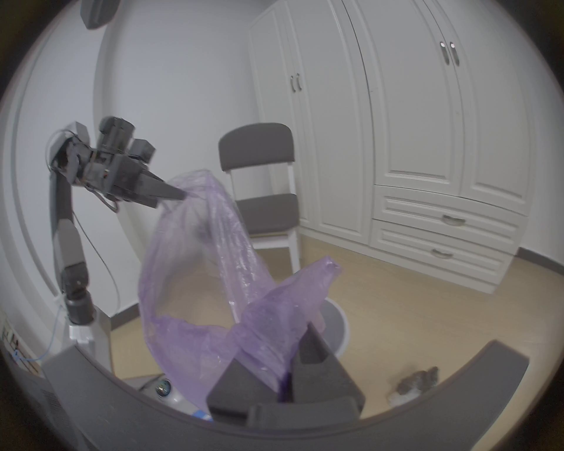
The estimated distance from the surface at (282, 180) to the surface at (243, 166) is 44.5 centimetres.
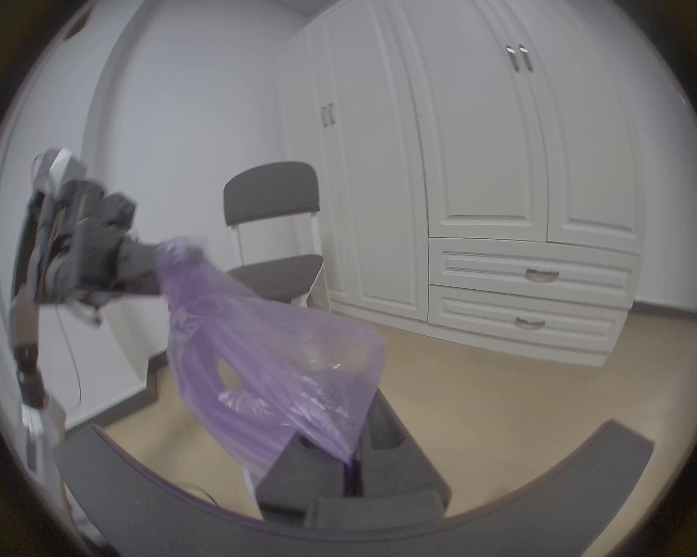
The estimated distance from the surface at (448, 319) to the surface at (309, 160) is 100.4 centimetres.
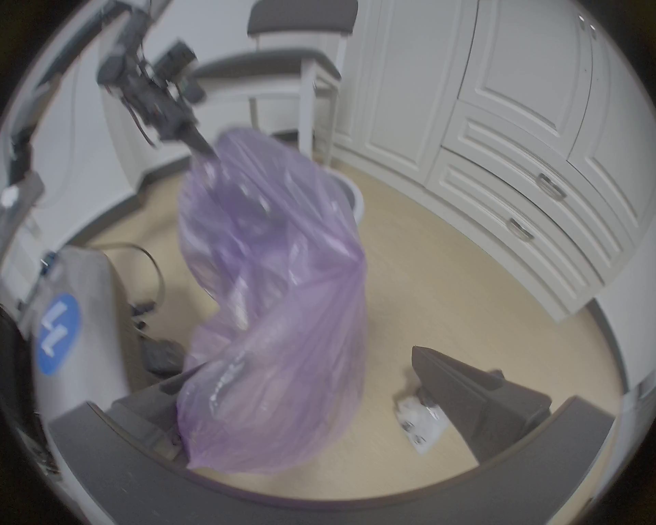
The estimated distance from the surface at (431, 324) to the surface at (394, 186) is 66.4 centimetres.
